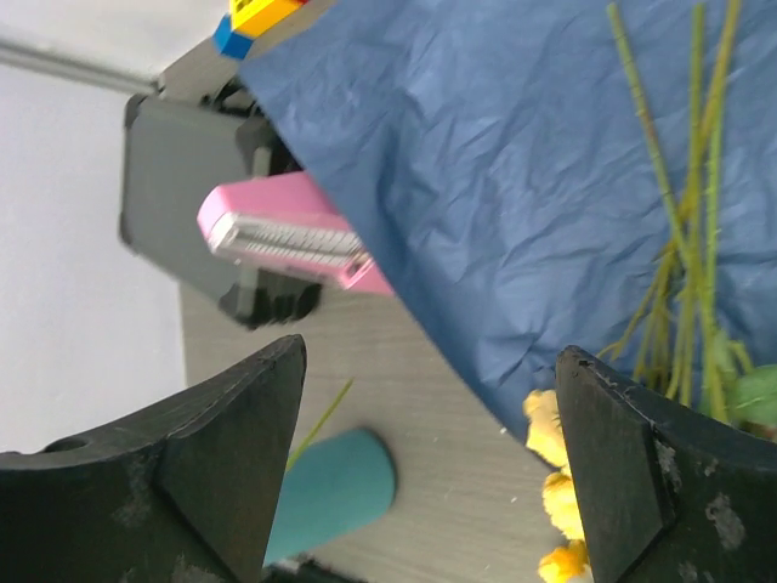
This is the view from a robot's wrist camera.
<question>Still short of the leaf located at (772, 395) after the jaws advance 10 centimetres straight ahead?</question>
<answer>No.</answer>
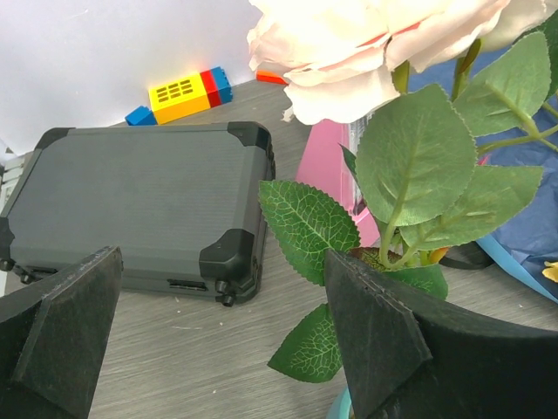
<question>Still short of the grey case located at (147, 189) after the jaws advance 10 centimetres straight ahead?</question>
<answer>Yes.</answer>
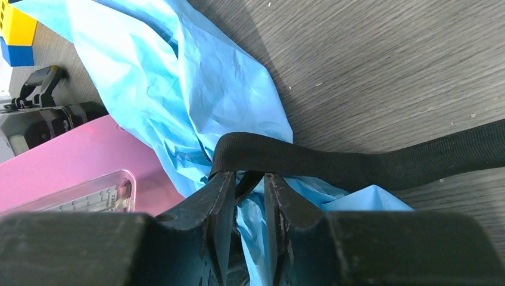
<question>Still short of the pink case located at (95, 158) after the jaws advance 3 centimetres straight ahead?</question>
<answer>Yes.</answer>
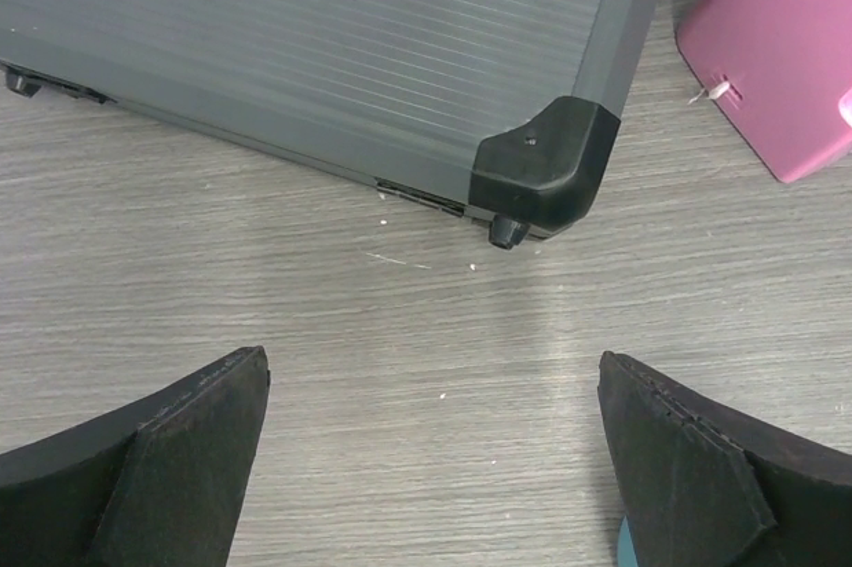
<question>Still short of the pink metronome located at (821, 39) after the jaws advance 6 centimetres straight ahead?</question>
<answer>Yes.</answer>
